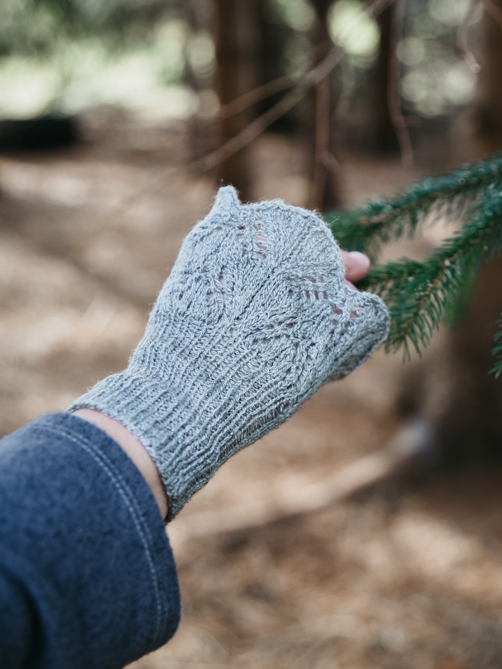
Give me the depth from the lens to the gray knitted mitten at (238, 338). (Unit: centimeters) 41.7 centimeters
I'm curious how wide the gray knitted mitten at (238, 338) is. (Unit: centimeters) 10.2 centimeters
